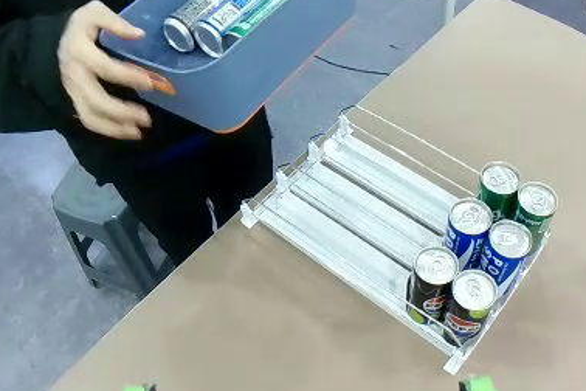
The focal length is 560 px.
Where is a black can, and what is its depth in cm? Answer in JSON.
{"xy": [437, 267], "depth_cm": 62.0}
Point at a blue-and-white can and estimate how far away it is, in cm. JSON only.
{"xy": [510, 238], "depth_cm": 61.2}
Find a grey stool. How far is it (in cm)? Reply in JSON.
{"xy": [93, 213], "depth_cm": 145.5}
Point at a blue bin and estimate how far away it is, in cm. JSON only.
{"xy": [217, 93], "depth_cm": 55.3}
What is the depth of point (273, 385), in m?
0.682
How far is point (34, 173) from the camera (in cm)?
209.5
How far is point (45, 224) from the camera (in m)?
1.947
